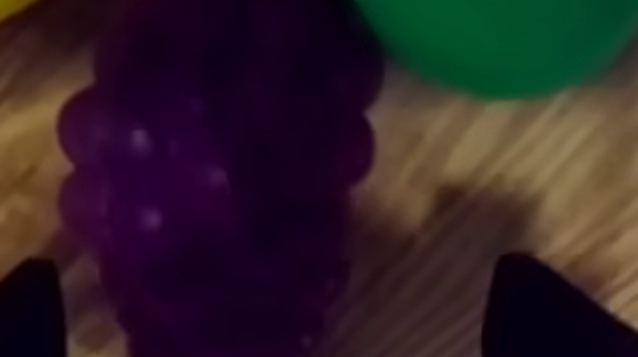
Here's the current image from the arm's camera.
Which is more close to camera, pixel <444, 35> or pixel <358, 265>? Pixel <444, 35> is closer.
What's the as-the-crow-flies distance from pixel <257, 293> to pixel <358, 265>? They're about 2.5 inches apart.
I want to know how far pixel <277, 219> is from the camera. About 6.1 inches from the camera.
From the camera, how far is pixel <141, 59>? Around 5.7 inches.
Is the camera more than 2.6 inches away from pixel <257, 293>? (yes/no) Yes.
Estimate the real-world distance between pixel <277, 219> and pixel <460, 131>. 2.7 inches
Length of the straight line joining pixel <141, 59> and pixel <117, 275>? 1.9 inches or so.
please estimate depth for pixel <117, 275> I'd say 6.3 inches.
